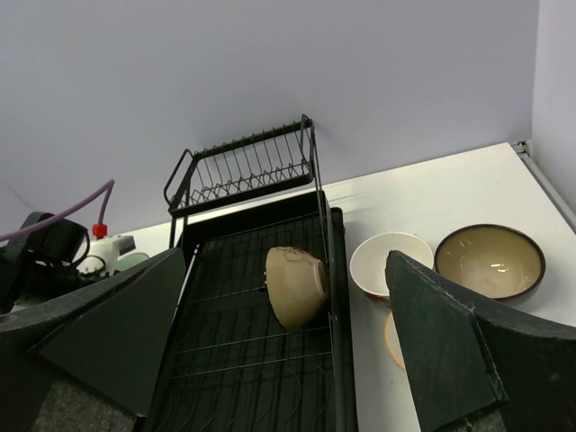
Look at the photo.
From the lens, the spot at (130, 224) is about 93.1 cm away.
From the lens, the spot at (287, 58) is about 62.8 cm away.
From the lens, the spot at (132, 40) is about 63.0 cm away.
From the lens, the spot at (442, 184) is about 66.4 cm away.
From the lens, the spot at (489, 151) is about 68.7 cm away.
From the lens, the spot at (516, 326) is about 7.0 cm away.
